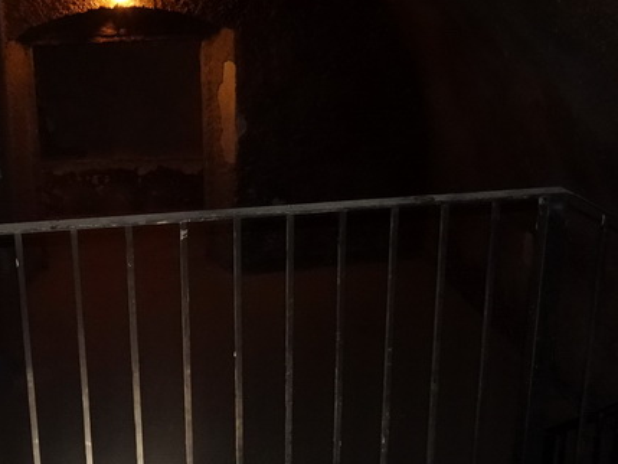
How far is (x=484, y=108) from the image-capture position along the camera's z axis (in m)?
6.84

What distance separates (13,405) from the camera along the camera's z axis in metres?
5.65

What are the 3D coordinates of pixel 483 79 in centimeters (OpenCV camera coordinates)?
(111, -98, 664)

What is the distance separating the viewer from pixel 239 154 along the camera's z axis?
801cm

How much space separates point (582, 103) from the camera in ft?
17.3

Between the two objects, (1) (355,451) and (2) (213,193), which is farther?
(2) (213,193)

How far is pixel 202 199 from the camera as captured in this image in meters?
9.89

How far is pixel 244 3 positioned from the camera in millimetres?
7692

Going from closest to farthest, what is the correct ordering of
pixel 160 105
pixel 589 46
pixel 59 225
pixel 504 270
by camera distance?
pixel 59 225 → pixel 589 46 → pixel 504 270 → pixel 160 105

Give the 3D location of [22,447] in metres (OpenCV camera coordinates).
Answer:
(-1.60, 1.20, 5.27)

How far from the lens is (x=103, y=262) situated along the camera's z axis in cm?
821

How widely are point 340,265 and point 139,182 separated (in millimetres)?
7688

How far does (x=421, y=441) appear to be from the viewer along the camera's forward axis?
5.65 m

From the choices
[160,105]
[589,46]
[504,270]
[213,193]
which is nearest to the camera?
[589,46]

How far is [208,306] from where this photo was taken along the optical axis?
7486 millimetres

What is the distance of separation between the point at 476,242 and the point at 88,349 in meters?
3.03

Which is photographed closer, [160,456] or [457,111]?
[160,456]

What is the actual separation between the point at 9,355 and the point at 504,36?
139 inches

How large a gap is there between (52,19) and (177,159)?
3034 mm

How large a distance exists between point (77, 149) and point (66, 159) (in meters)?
0.46

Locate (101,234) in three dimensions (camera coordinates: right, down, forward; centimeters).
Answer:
(-193, 2, 893)

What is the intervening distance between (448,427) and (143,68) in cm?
644

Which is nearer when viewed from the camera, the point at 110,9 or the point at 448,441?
the point at 448,441
